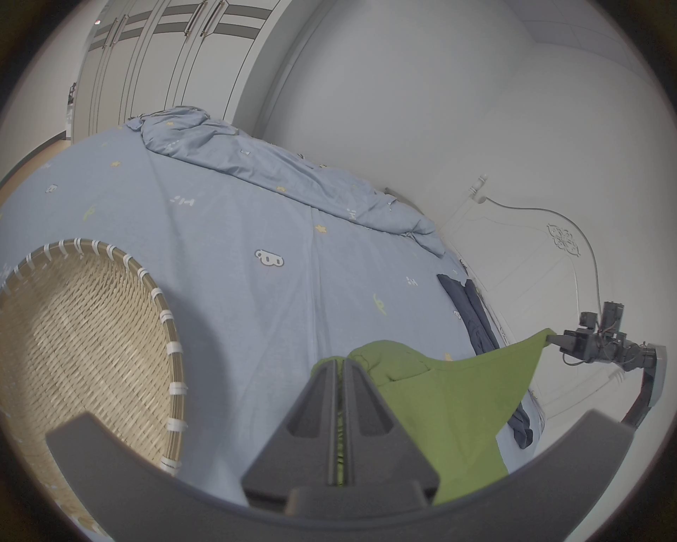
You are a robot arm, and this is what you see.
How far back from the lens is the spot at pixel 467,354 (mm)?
Around 419 millimetres.
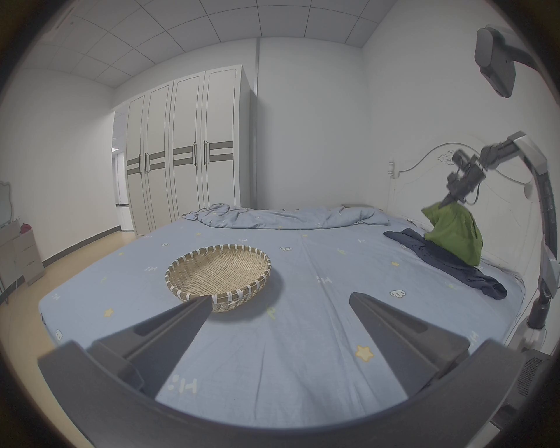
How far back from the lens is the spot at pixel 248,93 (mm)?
Around 1396 millimetres.
